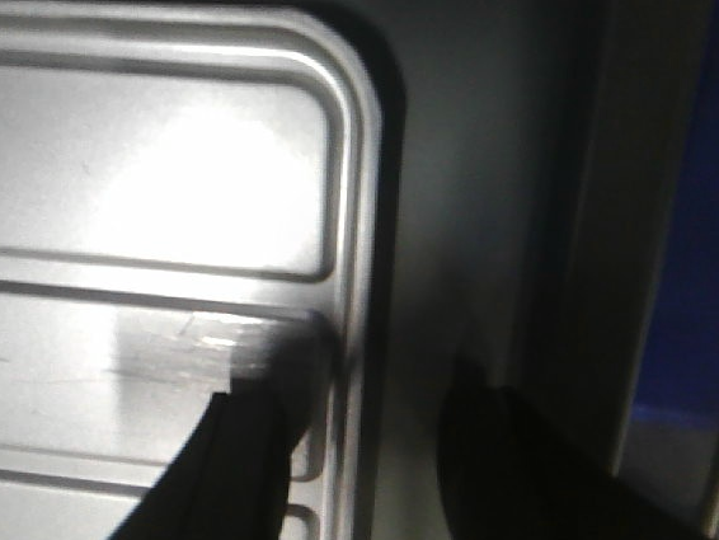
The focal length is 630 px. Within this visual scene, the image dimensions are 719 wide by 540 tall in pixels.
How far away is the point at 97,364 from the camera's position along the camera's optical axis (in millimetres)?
129

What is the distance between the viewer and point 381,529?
0.13 meters

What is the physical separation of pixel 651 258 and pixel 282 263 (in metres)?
0.07

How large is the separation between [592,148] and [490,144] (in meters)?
0.02

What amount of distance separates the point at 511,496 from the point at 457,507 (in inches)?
0.61

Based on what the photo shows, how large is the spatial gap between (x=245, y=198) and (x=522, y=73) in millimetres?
53

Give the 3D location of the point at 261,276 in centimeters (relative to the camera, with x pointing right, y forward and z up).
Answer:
(-1.9, 11.8, -0.1)

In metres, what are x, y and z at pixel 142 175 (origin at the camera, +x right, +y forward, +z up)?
(-0.040, 0.116, 0.017)

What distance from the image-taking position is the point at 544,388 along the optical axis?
11.9 centimetres

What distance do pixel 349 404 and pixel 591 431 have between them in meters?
0.04

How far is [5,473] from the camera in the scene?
0.14 metres

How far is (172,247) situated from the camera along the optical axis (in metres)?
0.12

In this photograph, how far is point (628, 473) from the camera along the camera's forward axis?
12.8 cm

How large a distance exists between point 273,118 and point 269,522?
6.6 centimetres

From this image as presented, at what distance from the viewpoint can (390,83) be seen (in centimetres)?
10.8

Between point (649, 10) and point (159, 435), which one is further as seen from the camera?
point (159, 435)

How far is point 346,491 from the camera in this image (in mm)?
129

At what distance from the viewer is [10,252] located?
0.406 ft

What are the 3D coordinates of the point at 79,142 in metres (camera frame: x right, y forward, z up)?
(-0.052, 0.116, 0.023)
